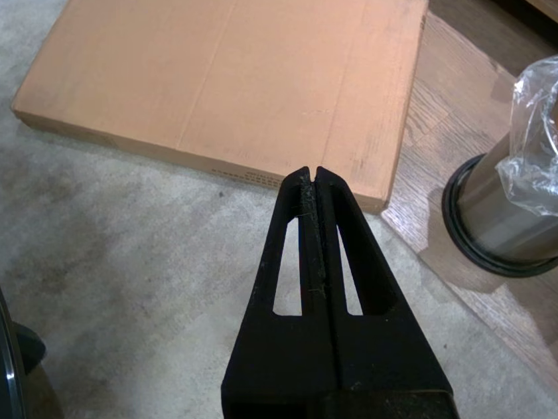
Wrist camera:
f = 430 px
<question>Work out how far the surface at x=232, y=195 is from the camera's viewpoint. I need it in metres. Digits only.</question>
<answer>0.801</answer>
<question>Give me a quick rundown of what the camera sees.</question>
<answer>Black gripper fingers point out over a floor that's mottled grey on one side and wood-look on the other. A flat brown cardboard box lies at the top, and a metallic container with a black base and a clear plastic liner is on the right. A dark, shiny object is partly in view at the lower left.</answer>
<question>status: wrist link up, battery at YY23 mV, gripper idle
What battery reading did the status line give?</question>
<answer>The battery reading was YY23 mV.</answer>
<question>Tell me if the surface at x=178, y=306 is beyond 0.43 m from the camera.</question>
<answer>Yes.</answer>
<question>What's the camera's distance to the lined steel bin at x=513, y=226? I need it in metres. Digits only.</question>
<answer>0.624</answer>
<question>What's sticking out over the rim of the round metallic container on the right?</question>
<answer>A clear plastic liner is hanging over the rim of the container.</answer>
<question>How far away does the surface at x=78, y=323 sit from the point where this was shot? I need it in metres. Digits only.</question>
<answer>0.723</answer>
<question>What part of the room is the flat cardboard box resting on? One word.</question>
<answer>Floor.</answer>
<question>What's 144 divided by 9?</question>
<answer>It's 16.</answer>
